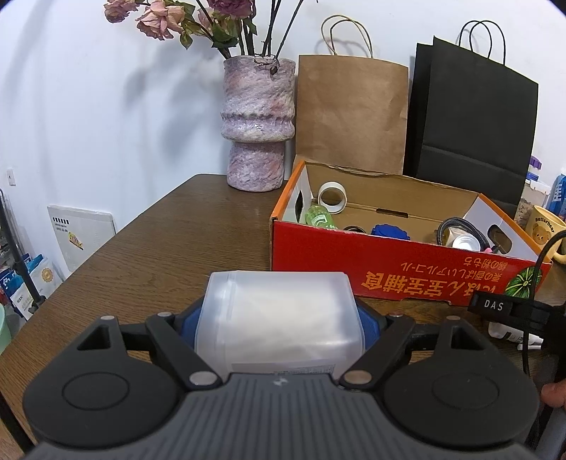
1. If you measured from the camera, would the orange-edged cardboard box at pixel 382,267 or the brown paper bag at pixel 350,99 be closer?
The orange-edged cardboard box.
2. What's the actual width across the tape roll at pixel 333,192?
Approx. 1.9 inches.
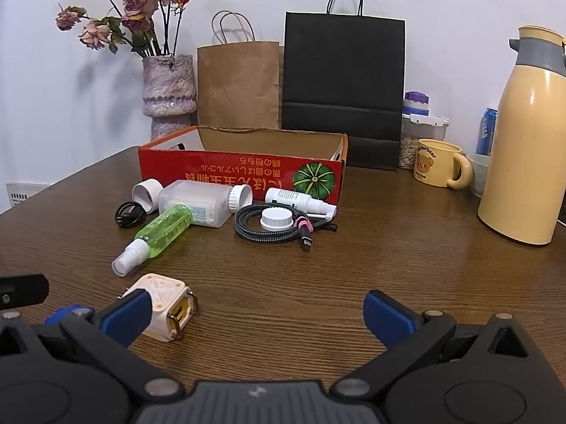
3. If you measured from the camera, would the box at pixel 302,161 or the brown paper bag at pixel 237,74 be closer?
The box.
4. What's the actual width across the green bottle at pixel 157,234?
Approx. 1.3 inches.
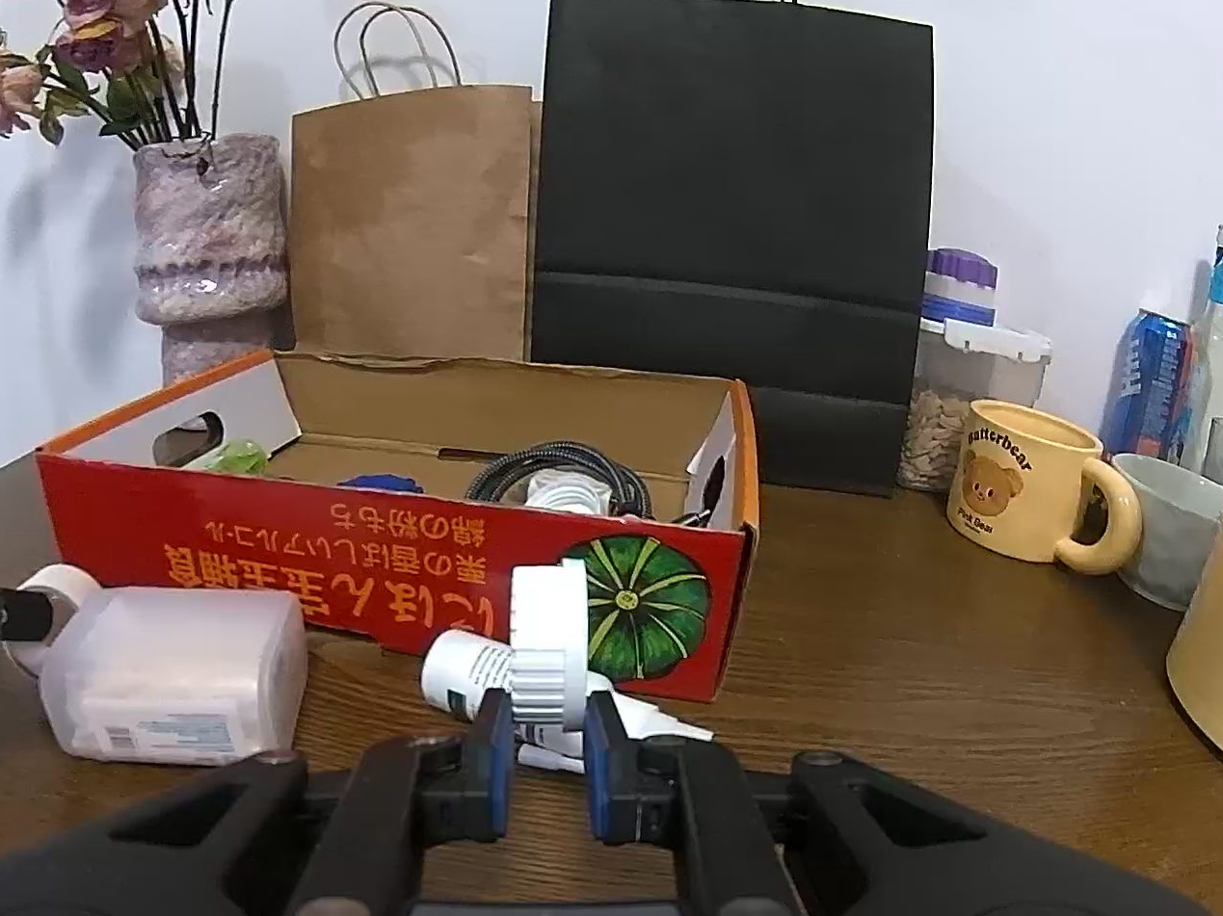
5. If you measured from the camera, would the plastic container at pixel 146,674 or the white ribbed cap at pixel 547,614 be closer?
The white ribbed cap.
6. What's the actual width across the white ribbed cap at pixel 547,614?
Approx. 0.5 inches.
